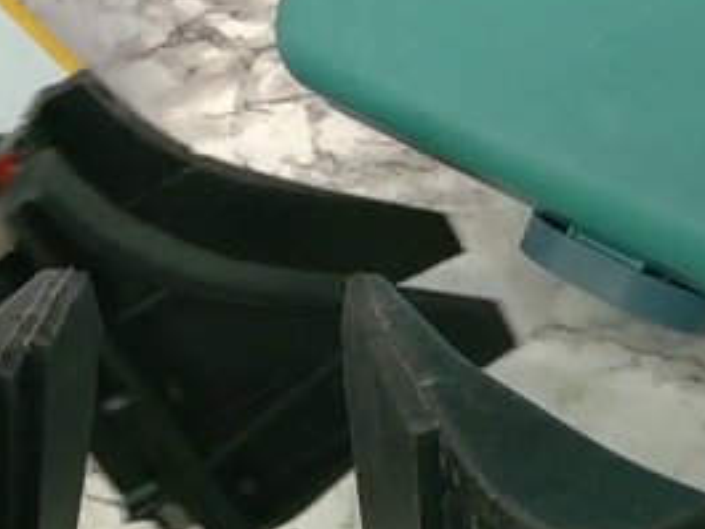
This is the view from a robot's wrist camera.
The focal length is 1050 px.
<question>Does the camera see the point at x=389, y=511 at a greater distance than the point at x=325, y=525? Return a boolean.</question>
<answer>False</answer>
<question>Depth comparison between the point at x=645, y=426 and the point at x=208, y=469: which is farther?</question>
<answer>The point at x=645, y=426.</answer>
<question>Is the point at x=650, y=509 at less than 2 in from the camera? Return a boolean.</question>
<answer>False</answer>
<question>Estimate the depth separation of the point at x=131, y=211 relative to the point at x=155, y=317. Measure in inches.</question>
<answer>2.3 in.</answer>
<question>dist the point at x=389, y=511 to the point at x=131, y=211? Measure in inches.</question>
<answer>7.6 in.</answer>
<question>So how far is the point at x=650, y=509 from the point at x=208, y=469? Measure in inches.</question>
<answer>6.9 in.</answer>
